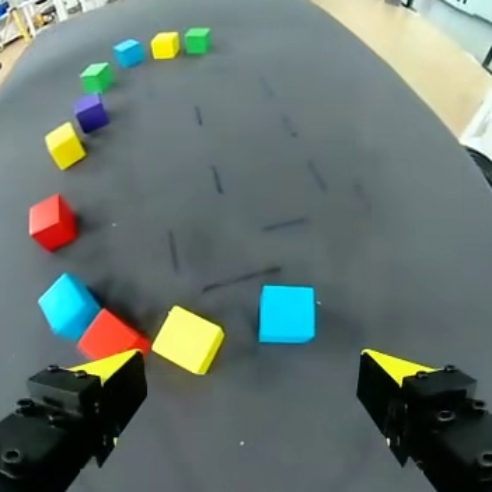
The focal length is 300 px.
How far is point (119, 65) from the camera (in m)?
0.326
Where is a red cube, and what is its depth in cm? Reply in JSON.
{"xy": [52, 222], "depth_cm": 18.1}
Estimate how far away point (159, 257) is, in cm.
20.8
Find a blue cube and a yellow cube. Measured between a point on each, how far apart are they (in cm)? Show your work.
Blue cube: at (286, 306), depth: about 16.7 cm
Yellow cube: at (187, 341), depth: about 15.4 cm
Gap across the image: about 5.8 cm
Depth gap = 16.7 - 15.4 = 1.3 cm
Straight-line distance = sqrt(gap across the image^2 + depth gap^2) = sqrt(5.8^2 + 1.3^2) = 5.9 cm
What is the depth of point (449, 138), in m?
0.294
